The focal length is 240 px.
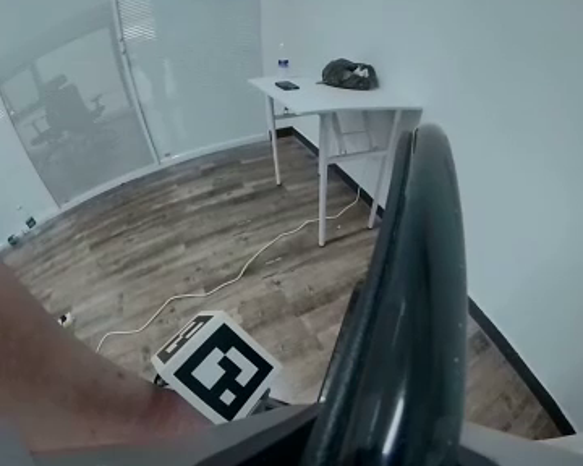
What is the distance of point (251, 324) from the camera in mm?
1125

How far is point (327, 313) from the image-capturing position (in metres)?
1.114

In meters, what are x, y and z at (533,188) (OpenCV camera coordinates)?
(0.824, -0.208, 0.614)

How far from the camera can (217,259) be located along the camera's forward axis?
1.469 meters

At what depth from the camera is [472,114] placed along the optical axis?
0.791 meters

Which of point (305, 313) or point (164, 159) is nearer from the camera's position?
point (305, 313)

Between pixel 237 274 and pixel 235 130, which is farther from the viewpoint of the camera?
pixel 235 130

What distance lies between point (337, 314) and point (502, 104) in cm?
112.0

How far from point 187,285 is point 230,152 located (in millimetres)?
1608

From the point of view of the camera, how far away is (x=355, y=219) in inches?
63.09

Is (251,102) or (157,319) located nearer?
(157,319)

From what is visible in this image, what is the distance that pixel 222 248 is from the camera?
153.5 centimetres

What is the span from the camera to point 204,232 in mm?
1670

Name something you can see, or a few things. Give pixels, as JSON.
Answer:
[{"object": "glossy black top rail", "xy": [405, 282]}]

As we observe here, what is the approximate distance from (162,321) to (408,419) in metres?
1.414

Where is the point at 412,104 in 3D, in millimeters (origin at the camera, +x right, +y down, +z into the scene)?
(524, -628, 1029)

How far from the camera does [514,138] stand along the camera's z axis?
2.123 ft

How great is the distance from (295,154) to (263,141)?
1.636 feet
